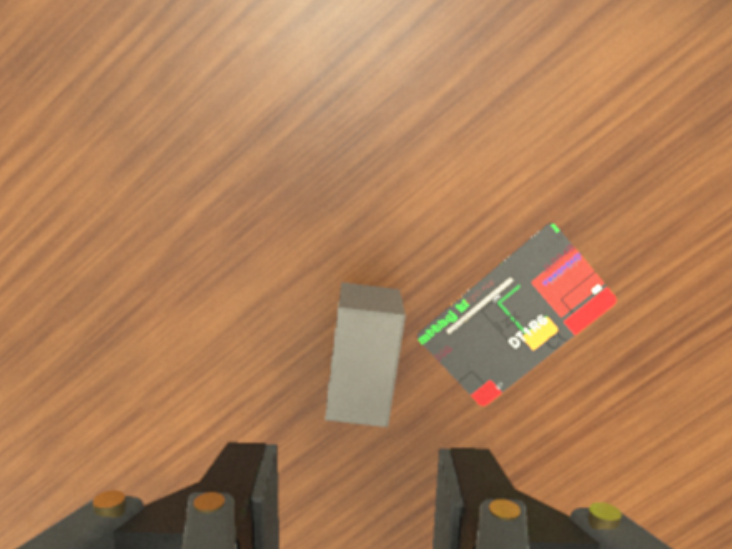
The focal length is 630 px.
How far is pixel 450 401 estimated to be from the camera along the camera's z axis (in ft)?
1.06

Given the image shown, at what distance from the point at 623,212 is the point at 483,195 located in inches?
2.63

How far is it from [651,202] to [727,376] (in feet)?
0.34

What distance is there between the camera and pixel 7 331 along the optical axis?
0.31 meters

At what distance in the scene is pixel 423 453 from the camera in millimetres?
330

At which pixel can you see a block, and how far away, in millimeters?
(365, 355), 269 millimeters

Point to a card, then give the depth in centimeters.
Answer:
(516, 315), 31.0 centimeters

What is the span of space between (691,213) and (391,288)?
145mm

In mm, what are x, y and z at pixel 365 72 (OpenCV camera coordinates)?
(0, -89, 281)

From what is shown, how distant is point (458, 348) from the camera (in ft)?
1.03

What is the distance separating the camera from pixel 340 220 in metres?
0.30

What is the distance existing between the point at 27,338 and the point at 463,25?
256 mm

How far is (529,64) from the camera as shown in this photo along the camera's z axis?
0.28 metres

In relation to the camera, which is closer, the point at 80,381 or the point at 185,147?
the point at 185,147

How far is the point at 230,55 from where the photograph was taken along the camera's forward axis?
0.914 feet

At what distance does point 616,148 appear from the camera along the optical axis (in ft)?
0.95

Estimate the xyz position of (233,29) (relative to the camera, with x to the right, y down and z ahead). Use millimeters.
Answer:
(-57, -106, 276)
